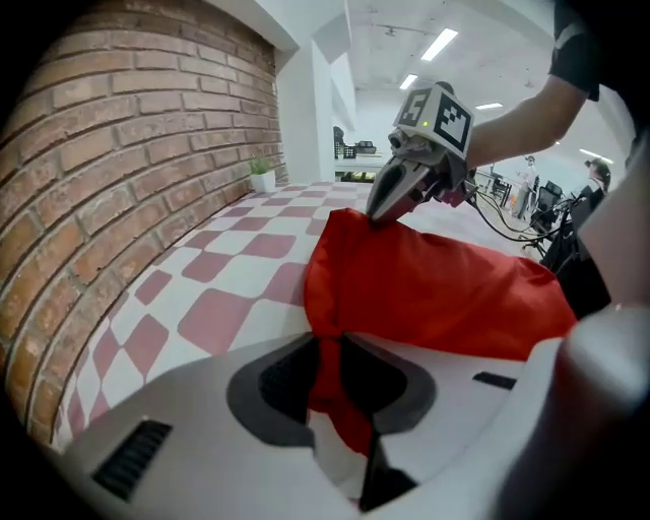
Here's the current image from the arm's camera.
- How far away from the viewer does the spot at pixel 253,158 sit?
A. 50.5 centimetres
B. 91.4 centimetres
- A
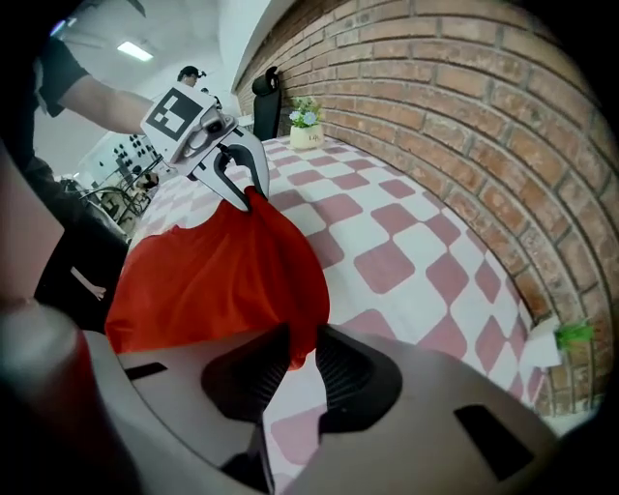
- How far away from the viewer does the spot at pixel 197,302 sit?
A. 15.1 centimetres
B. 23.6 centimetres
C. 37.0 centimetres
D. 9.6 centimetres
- A
